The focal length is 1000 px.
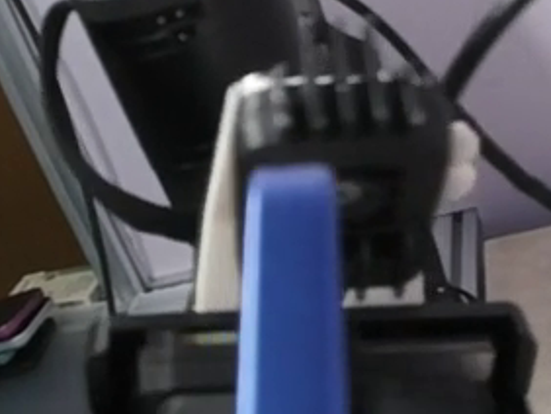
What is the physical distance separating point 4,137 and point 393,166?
1.44 metres

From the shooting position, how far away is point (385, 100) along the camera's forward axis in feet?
0.52

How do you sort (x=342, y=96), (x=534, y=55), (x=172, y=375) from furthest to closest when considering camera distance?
(x=534, y=55) → (x=172, y=375) → (x=342, y=96)

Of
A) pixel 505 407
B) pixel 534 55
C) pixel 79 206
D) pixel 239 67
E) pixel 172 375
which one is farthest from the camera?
pixel 79 206

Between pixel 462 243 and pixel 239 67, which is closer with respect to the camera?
pixel 239 67

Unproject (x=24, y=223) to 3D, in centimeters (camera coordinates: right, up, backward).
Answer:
(-40.9, -2.7, -160.2)

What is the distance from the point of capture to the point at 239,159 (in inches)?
6.35

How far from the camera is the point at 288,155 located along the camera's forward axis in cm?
15.8

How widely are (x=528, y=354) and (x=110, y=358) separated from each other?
0.306 feet

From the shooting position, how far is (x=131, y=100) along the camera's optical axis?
0.26 m

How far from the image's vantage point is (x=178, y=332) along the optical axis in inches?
8.51

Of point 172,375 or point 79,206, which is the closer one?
point 172,375

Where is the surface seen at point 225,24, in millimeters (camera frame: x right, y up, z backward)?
(-13, 46, -247)

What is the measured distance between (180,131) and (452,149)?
0.365 feet

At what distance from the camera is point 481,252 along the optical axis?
2.316 ft

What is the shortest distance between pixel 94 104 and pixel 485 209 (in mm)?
316

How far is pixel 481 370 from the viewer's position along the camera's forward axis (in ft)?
0.72

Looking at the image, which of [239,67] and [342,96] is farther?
[239,67]

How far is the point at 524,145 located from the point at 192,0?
53.0cm

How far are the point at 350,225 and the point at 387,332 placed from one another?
0.165ft

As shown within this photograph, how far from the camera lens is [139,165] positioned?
796 mm

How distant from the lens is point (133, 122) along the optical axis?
27.0cm

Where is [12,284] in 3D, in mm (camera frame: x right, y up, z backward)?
(-446, -131, -1665)
